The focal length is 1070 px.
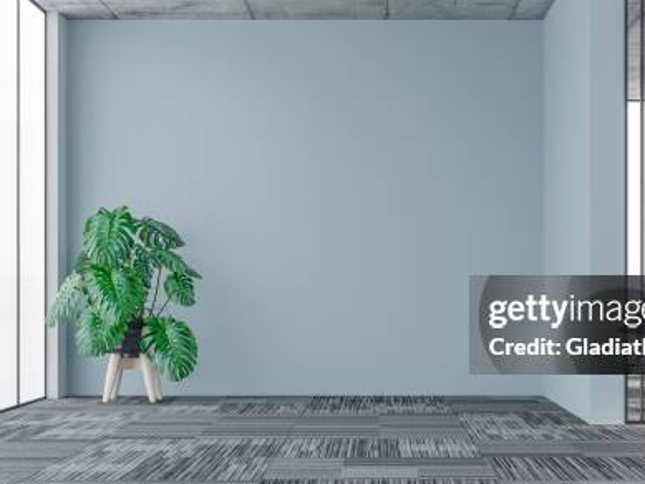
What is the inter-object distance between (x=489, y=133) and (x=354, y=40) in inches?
54.8

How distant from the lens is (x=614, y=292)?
23.7 feet

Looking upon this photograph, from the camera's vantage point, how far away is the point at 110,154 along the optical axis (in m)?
9.06

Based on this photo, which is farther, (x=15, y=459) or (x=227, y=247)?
(x=227, y=247)

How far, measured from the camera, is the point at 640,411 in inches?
286

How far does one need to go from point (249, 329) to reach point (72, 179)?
1944mm

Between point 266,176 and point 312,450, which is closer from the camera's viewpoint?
point 312,450

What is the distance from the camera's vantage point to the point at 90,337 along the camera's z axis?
805 cm

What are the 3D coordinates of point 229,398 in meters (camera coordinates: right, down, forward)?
(-0.76, 1.28, 8.86)

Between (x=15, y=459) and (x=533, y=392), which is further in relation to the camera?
(x=533, y=392)

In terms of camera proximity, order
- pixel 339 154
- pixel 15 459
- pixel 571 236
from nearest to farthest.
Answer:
pixel 15 459, pixel 571 236, pixel 339 154

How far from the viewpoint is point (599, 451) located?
19.6ft

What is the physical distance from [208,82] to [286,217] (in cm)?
132

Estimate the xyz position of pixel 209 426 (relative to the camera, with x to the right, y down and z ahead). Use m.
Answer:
(-0.75, 1.23, 7.21)

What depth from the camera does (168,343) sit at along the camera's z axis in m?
8.24

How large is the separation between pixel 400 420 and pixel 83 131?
371 centimetres

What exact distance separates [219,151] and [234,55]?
0.82 metres

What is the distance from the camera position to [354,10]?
8738 mm

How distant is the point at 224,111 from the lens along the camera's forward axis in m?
9.02

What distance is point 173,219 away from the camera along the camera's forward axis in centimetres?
903

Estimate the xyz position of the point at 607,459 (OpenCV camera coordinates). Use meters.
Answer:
(1.53, 1.17, 5.71)

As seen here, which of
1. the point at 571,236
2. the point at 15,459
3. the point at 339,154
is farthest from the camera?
the point at 339,154

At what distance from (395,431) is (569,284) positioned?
73.5 inches
